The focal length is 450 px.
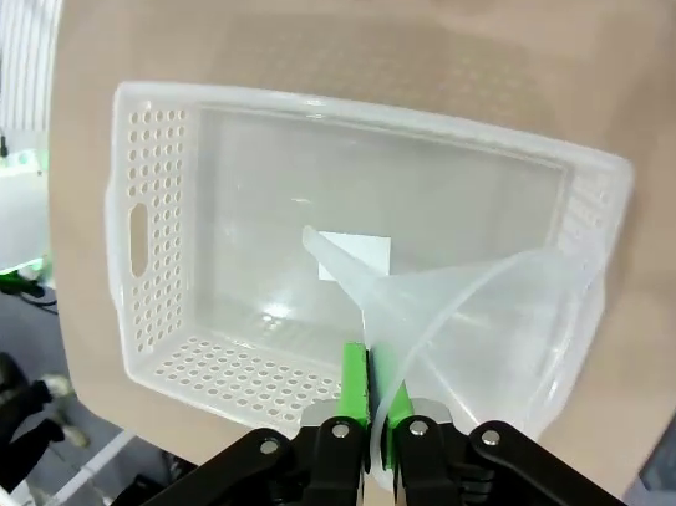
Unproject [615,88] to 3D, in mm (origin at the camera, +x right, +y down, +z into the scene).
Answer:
(166, -100, 223)

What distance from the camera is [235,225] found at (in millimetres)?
331

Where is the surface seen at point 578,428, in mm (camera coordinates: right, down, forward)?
(186, 137, 297)

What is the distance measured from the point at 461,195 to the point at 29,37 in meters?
0.664

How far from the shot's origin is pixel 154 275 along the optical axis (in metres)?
0.317

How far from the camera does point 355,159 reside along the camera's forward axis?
0.288 m

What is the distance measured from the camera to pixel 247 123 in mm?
303

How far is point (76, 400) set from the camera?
1964 mm

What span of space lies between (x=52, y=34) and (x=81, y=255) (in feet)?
1.194

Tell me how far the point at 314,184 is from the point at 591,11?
8.42 inches

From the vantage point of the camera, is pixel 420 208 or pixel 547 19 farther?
pixel 420 208

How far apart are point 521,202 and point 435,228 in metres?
0.058

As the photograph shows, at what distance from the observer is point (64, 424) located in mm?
2071

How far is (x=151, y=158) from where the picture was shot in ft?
0.926

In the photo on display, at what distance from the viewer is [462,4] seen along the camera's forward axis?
0.776 feet

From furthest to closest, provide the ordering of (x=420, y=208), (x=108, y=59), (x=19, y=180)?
(x=19, y=180) > (x=108, y=59) > (x=420, y=208)

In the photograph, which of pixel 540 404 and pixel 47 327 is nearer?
pixel 540 404

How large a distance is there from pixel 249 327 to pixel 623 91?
1.047ft

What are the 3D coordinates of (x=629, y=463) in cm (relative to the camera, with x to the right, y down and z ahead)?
(24.3, 17.7, 29.2)

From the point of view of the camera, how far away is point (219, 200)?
328mm

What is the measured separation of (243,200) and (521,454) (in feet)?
0.889

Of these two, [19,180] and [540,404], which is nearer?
[540,404]

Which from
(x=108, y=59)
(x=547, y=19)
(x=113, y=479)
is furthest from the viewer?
(x=113, y=479)
